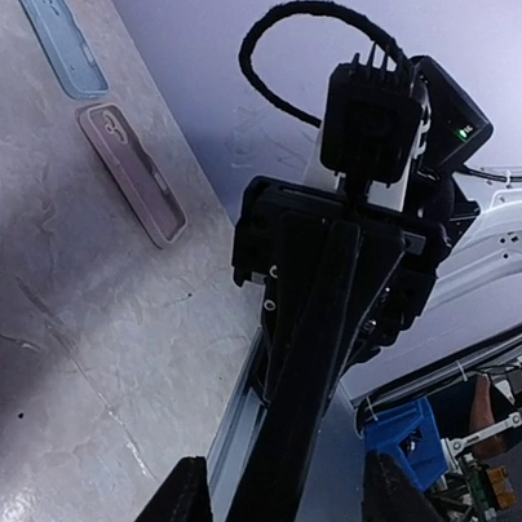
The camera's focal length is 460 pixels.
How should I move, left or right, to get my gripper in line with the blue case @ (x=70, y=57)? left
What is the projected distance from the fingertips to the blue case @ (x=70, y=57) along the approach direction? 0.369 m
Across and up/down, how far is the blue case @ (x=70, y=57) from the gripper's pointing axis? 0.204 m left, then 0.085 m up
